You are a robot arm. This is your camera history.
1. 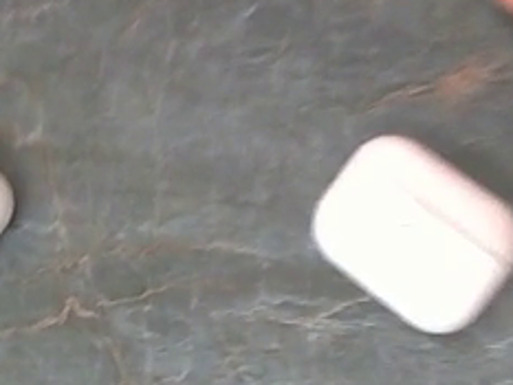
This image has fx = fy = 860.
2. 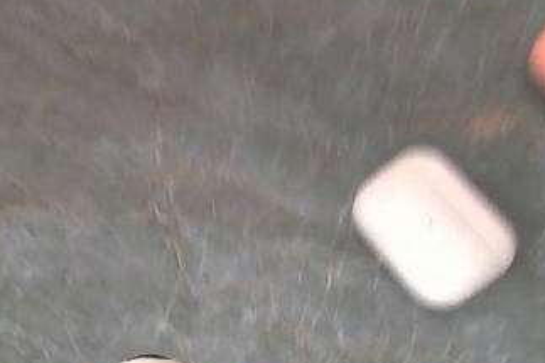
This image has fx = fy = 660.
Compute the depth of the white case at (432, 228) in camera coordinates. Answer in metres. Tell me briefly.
I'd say 0.255 m.

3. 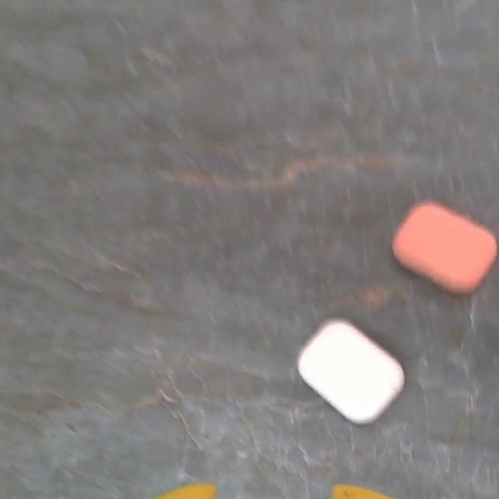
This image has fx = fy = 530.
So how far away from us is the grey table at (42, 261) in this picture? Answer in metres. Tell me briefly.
Depth: 0.391 m.

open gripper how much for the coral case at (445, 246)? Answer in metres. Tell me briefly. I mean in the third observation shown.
Best guess: 0.060 m.

